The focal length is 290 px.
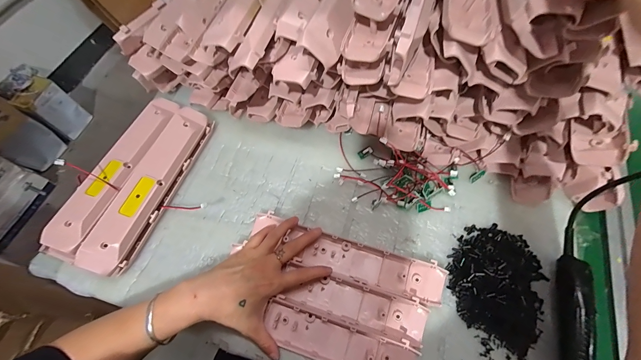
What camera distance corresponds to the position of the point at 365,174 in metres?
0.47

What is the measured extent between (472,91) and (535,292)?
0.29 m

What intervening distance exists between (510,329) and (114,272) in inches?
20.84

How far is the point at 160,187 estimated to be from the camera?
0.42 metres

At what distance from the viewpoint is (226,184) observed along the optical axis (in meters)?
0.47

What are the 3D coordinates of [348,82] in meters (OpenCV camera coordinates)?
(0.034, -0.120, 0.352)

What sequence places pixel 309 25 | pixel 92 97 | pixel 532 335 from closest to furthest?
pixel 309 25 < pixel 532 335 < pixel 92 97

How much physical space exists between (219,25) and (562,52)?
0.40 metres

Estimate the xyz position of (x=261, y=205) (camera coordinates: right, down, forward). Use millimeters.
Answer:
(-93, 40, 449)

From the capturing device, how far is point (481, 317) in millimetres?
373

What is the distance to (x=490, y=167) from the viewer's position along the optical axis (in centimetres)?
46.1

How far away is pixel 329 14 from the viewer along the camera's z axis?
33.4cm

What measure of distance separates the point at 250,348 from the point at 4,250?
1.47m

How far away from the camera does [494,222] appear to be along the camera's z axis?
0.43 metres

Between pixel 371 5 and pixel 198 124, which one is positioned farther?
pixel 198 124

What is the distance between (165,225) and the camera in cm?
43.8

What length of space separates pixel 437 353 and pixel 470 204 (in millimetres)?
220

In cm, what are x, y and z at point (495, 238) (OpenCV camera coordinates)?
(25.5, 8.6, 41.7)

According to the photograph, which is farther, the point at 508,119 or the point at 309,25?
the point at 508,119

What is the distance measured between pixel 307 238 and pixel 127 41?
0.44 metres

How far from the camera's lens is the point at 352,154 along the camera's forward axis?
1.602 ft

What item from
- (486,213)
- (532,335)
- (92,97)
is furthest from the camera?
(92,97)
